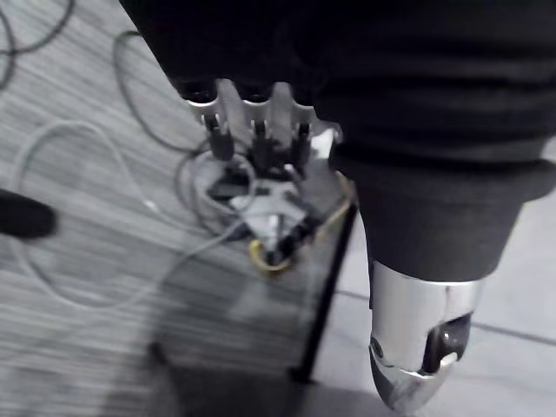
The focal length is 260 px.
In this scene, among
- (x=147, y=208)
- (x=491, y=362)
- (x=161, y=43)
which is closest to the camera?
(x=161, y=43)

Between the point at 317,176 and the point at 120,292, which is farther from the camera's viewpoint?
the point at 317,176

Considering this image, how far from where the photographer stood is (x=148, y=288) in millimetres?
592

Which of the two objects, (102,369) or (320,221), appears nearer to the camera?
(102,369)

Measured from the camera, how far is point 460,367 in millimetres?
505

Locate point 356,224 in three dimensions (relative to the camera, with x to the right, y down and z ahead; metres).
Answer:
(0.235, 0.029, 0.875)

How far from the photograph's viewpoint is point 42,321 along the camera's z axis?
48.7cm

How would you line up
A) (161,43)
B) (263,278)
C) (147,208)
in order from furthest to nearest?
(263,278) > (147,208) > (161,43)

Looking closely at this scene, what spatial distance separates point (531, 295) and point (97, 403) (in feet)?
2.783

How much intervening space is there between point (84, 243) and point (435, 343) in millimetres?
642

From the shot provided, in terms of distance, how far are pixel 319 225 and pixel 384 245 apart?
2.661 feet

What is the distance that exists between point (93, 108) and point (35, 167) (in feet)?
0.536

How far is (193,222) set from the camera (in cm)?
65.5

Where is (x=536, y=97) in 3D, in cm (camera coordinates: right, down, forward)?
(4.0, -1.9, 4.2)

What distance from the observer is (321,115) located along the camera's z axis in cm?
6.3

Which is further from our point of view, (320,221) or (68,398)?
(320,221)

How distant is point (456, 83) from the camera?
0.043m

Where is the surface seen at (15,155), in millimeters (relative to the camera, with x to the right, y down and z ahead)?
(-503, -111, 486)

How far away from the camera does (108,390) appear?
21.06 inches

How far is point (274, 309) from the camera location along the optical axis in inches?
30.27

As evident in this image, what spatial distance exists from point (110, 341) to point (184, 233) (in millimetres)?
265

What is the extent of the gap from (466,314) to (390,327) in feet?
0.068

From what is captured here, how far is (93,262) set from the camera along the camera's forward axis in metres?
0.539
